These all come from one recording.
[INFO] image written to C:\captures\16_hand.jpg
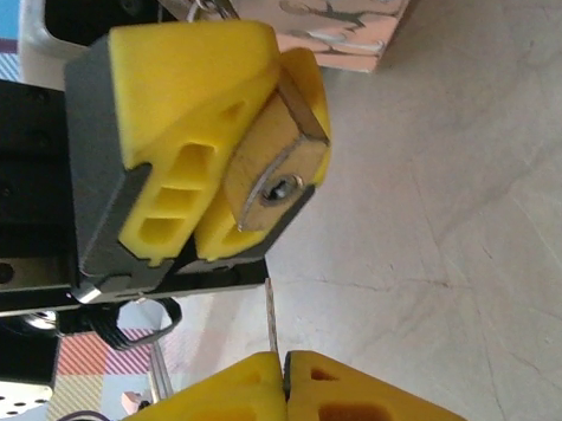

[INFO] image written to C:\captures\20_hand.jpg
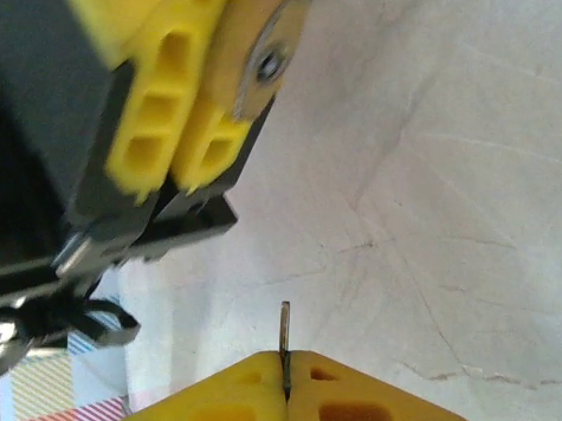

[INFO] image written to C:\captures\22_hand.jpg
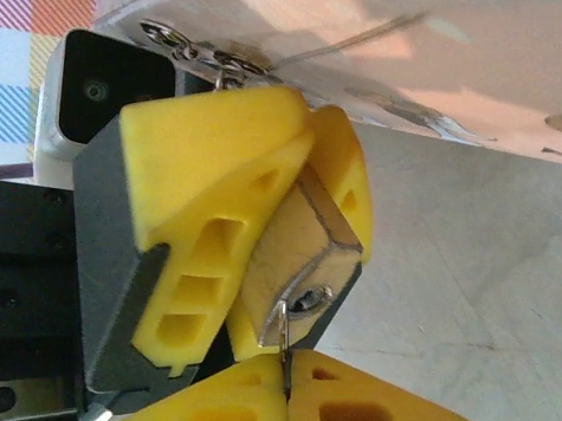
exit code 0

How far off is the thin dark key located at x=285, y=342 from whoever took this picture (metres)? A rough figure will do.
0.10

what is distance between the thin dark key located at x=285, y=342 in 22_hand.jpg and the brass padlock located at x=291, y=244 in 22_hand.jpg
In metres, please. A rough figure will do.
0.02

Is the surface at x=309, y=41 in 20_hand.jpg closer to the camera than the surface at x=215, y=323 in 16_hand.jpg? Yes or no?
yes

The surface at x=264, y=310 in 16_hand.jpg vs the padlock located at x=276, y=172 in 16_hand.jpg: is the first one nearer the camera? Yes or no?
no

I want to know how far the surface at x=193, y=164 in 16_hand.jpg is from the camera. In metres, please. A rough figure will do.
0.10

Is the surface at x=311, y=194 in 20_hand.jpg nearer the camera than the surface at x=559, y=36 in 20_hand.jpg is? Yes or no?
no

